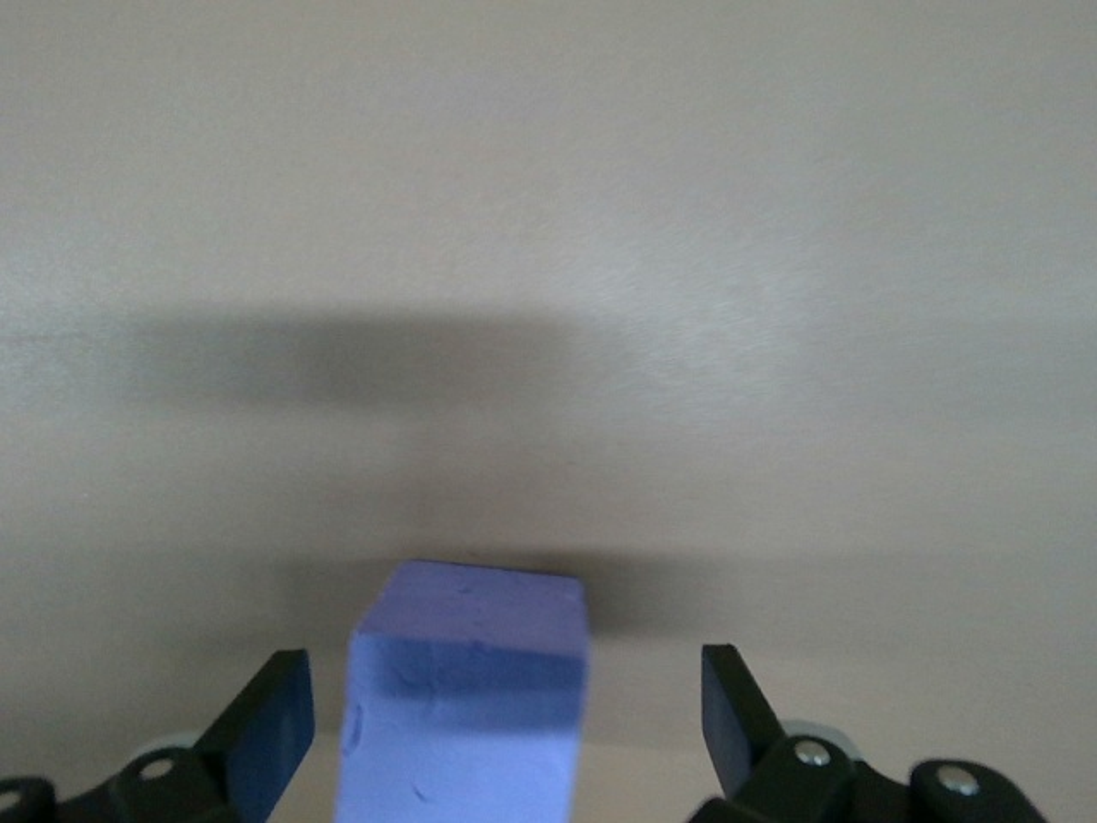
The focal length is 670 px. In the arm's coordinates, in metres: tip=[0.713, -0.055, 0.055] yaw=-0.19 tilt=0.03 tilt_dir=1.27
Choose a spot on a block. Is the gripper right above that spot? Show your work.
Block: at (467, 695)
Spot straight below the gripper: (510, 640)
Offset right in the picture ~ -0.011 m
Offset up in the picture ~ -0.011 m
Picture right, in the arm's axes = (cos(yaw), sin(yaw)) = (cos(-0.19), sin(-0.19)) = (0.982, -0.189)
Picture up, in the arm's axes = (-sin(yaw), cos(yaw)) = (0.189, 0.982)
Move = offset right * picture right + offset up * picture up = -0.011 * (0.982, -0.189) + (-0.011) * (0.189, 0.982) = (-0.013, -0.009) m
New position = tip + move = (0.713, -0.055) + (-0.013, -0.009) = (0.700, -0.064) m
Distance to move = sqrt((-0.013)**2 + (-0.009)**2) = 0.016 m
Lined up (within 0.02 m)? 0.016 < 0.02, so yes
